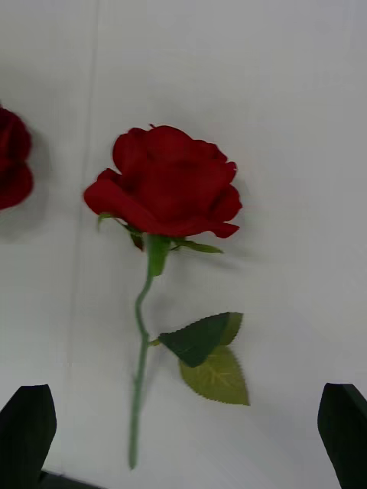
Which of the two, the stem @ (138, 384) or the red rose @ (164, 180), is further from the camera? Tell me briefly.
The stem, I'd say.
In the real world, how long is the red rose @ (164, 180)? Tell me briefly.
Maybe 8.3cm.
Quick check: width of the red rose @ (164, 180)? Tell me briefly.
roughly 5.8cm
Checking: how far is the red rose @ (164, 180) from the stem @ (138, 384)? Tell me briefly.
roughly 19.9cm
